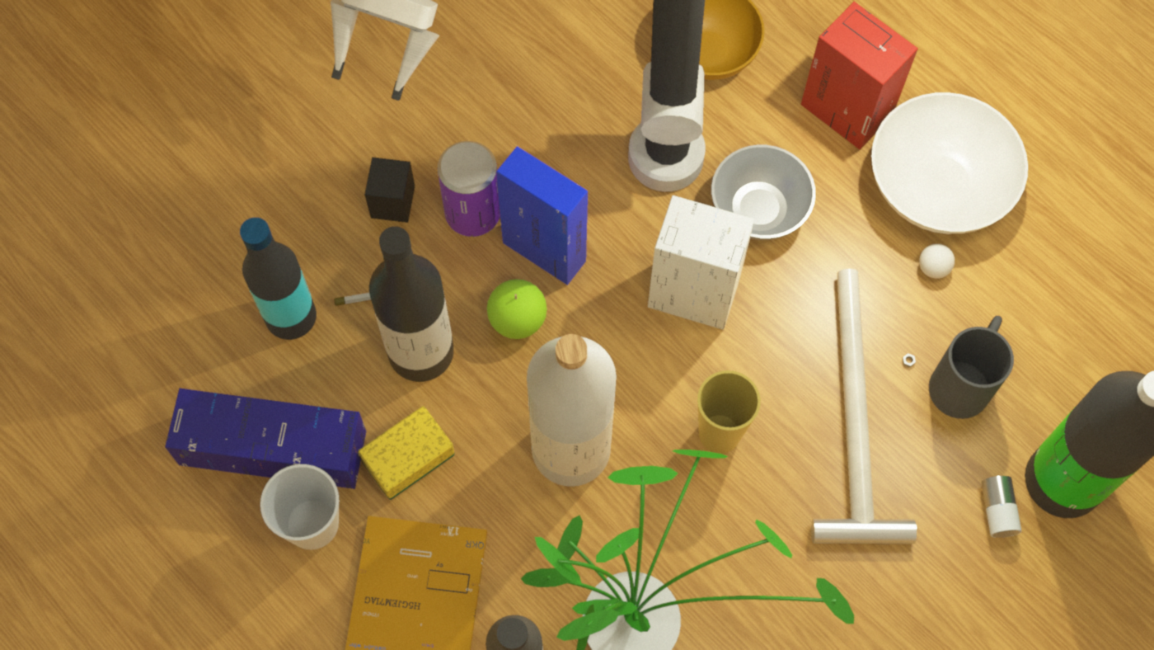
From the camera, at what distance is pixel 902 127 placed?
1927mm

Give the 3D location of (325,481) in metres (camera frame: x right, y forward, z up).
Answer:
(-0.267, 1.718, -0.166)

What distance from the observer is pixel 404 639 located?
171.7 cm

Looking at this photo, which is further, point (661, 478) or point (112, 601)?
point (112, 601)

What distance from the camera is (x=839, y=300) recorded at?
1.859 m

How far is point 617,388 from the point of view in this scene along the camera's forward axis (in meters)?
1.835

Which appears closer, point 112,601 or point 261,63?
point 112,601

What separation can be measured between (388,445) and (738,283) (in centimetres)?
44.3

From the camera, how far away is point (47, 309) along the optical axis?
1868 millimetres

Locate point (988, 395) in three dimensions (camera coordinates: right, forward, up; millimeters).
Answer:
(447, 1757, -76)

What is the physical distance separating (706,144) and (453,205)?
32.9 centimetres

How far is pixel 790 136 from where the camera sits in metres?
1.956

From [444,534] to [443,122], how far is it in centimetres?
51.5

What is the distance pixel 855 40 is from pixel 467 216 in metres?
0.481

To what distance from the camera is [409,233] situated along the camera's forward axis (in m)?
1.906

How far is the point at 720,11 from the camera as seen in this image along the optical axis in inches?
78.74

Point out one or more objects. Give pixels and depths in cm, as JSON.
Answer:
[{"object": "bottle", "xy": [410, 309], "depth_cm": 165.5}, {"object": "box", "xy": [698, 261], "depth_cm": 171.6}]

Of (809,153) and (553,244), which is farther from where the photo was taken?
(809,153)
